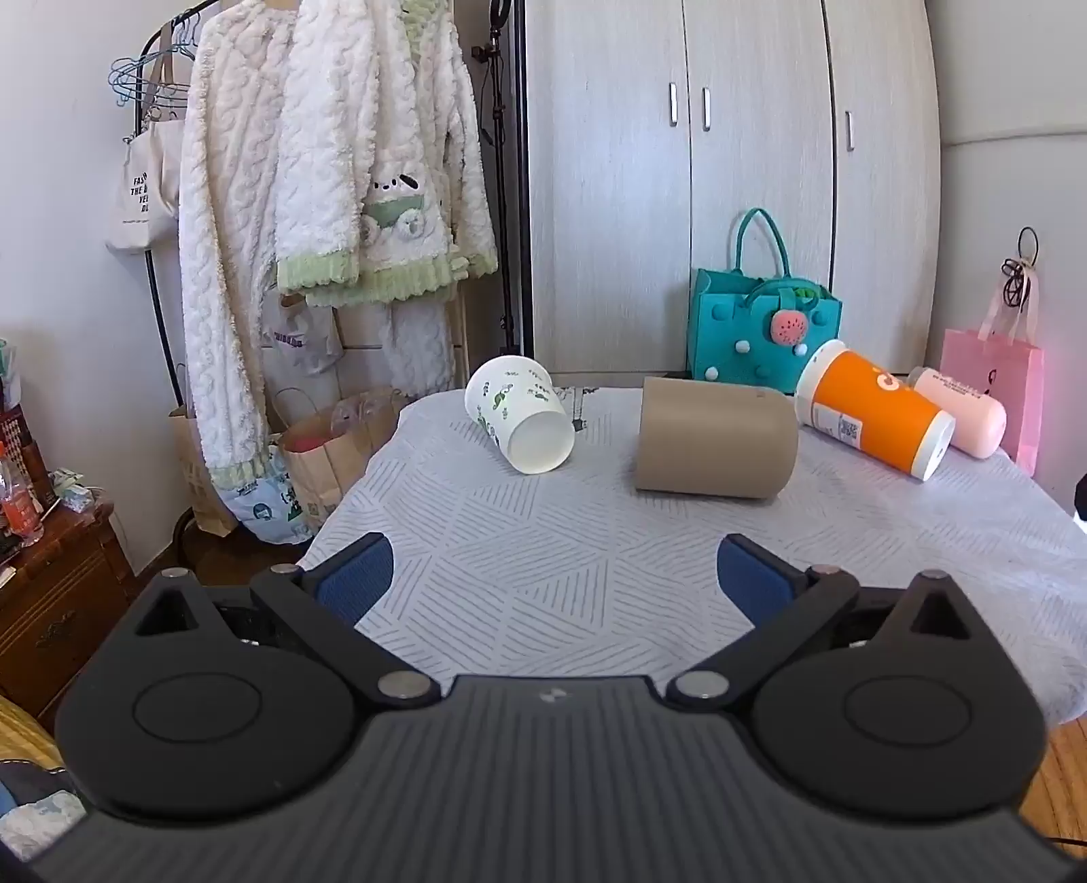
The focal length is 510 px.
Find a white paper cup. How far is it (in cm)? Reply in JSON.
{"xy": [511, 400], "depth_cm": 35.6}
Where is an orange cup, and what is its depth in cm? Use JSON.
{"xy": [847, 397], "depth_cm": 36.3}
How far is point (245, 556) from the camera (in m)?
1.141
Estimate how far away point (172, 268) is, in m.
0.994
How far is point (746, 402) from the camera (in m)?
0.302
